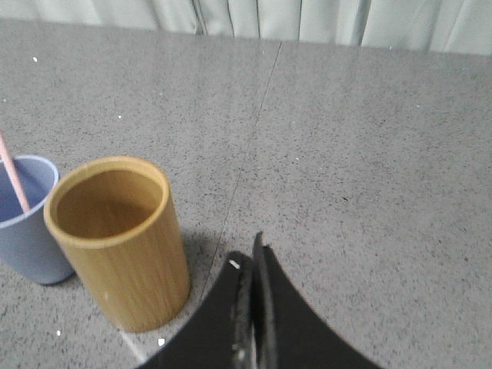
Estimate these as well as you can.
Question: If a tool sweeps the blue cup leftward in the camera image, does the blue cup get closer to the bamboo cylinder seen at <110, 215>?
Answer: No

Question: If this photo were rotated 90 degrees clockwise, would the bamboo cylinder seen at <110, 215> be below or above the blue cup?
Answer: Below

